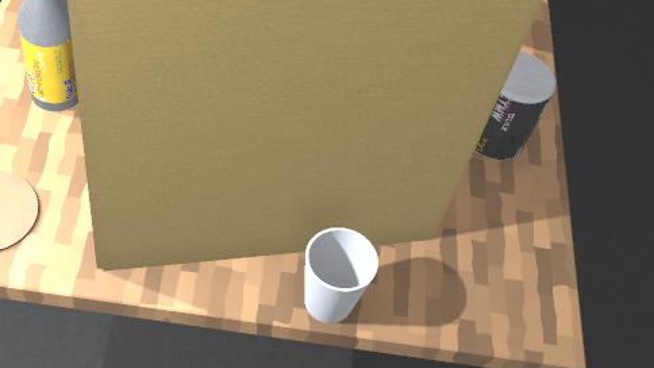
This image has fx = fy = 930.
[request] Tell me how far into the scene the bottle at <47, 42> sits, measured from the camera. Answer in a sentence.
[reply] In this image, the depth of the bottle at <47, 42> is roughly 95.2 centimetres.
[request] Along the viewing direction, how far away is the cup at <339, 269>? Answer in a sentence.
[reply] The estimated depth of the cup at <339, 269> from the camera is 94.9 centimetres.
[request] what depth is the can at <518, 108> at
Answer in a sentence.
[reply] Relative to the camera, the can at <518, 108> sits at a depth of 101.8 centimetres.
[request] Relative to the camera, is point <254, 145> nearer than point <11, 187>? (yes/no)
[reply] Yes.
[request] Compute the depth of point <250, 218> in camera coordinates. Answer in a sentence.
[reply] The range from the camera to point <250, 218> is 91.0 centimetres.
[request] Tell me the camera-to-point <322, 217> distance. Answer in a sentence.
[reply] The distance from the camera to point <322, 217> is 93.5 centimetres.
